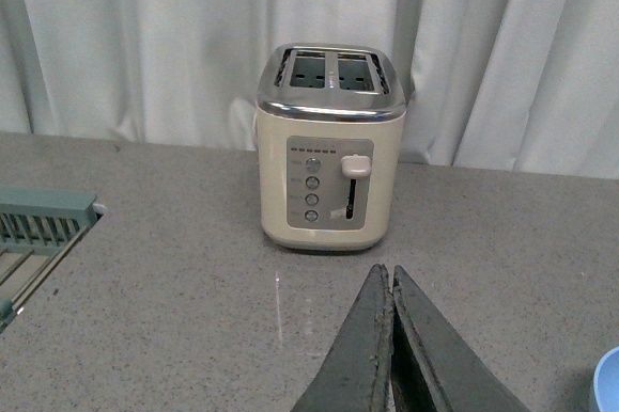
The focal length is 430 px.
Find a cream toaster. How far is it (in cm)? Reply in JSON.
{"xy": [331, 208], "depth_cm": 45.2}
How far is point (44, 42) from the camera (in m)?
0.620
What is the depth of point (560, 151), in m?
0.688
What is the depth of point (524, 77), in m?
0.614
